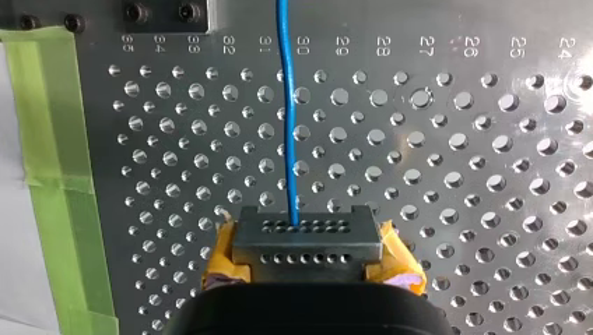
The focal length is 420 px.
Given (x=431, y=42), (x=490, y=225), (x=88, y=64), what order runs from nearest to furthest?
(x=431, y=42)
(x=490, y=225)
(x=88, y=64)

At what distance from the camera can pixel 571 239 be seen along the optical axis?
0.212 metres

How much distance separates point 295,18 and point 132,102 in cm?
10.7

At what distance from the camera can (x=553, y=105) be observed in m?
0.195

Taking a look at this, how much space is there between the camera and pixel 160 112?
0.242m

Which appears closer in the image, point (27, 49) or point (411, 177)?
point (411, 177)

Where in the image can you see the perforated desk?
(455,173)

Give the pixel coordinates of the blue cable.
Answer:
(290, 105)

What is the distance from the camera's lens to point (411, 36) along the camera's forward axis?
0.657ft

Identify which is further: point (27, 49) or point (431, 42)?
point (27, 49)

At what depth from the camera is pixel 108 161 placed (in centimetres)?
26.0

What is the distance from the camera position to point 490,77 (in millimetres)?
198

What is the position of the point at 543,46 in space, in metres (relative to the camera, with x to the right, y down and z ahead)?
(0.110, -0.059, 0.189)

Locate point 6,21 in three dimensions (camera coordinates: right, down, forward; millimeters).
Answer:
(-173, -94, 248)

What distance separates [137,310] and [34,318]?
9.4 cm

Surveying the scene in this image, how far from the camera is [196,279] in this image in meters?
0.273

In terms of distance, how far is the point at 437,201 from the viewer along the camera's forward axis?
0.726 feet

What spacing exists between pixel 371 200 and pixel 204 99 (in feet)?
0.352

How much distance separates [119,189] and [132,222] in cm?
2.3
